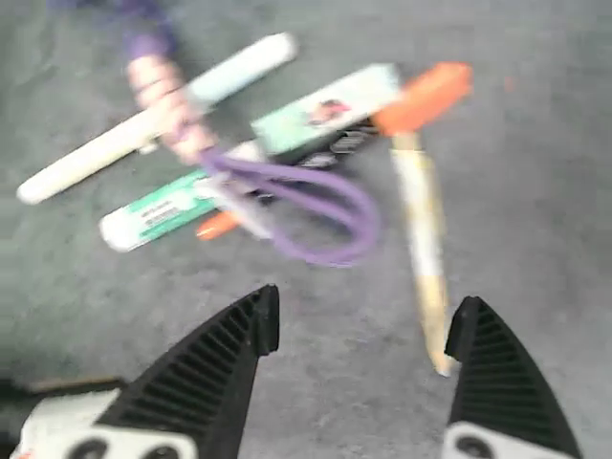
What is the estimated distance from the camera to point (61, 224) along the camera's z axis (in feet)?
0.727

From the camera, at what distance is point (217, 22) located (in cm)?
18.4

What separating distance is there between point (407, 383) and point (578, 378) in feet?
0.337

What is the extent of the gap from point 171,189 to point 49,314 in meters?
0.115

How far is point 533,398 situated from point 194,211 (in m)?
0.156

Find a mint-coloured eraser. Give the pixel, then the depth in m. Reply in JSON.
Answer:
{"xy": [325, 107], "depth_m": 0.186}

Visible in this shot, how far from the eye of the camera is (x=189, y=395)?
0.089m

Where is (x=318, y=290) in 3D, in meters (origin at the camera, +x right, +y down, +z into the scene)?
(0.010, 0.036, 0.237)

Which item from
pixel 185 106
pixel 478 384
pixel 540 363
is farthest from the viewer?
pixel 540 363

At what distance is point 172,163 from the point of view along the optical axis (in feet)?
0.681

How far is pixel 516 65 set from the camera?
19.2cm

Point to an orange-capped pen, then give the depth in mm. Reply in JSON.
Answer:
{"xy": [421, 206], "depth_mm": 212}

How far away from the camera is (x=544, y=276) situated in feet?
0.767

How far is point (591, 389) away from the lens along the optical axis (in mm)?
265

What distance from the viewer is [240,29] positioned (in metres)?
0.185

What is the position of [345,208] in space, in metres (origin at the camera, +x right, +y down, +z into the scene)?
(0.022, -0.008, 0.210)

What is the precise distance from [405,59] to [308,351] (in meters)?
0.165

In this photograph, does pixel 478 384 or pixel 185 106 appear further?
pixel 185 106

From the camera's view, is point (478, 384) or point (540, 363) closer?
point (478, 384)
